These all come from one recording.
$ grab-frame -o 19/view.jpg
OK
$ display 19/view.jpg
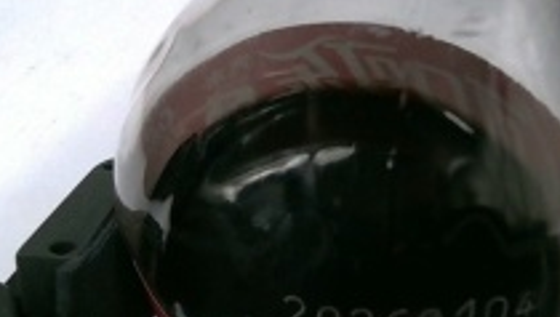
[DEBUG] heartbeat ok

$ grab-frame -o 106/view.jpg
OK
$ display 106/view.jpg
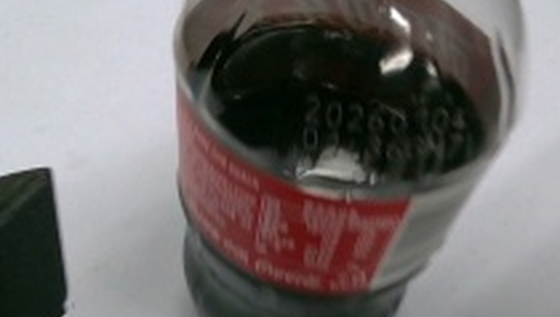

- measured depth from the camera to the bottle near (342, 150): 0.111 metres
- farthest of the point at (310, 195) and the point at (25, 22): the point at (25, 22)
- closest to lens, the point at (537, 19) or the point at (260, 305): the point at (260, 305)
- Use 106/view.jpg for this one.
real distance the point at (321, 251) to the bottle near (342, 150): 0.023 metres
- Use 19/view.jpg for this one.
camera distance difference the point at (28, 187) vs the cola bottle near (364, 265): 0.183 metres
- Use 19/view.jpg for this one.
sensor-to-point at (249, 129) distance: 0.065 metres
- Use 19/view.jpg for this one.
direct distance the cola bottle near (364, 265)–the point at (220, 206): 0.018 metres
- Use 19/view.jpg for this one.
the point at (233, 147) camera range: 0.066 metres
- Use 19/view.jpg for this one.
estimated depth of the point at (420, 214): 0.063 metres
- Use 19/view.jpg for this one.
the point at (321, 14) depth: 0.062 metres
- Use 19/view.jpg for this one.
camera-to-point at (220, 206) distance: 0.067 metres
